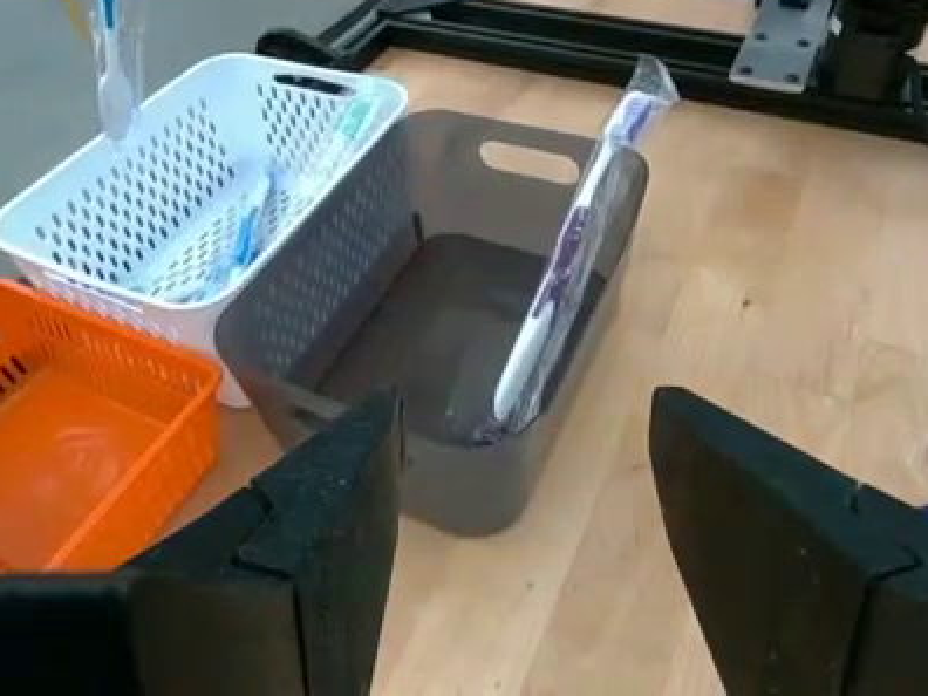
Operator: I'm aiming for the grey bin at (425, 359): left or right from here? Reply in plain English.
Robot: I'm going with left.
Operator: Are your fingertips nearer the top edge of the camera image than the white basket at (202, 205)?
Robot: No.
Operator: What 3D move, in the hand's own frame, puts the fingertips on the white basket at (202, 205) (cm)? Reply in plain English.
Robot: The gripper should go 16.9 centimeters to the left, 6.3 centimeters down and 37.2 centimeters forward.
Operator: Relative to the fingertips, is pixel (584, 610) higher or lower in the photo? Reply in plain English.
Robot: Pixel (584, 610) is lower in the photo.
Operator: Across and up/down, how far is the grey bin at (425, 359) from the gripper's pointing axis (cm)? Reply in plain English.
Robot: The alignment correction needed for the grey bin at (425, 359) in gripper coordinates is 2.5 centimeters to the left and 11.6 centimeters down.
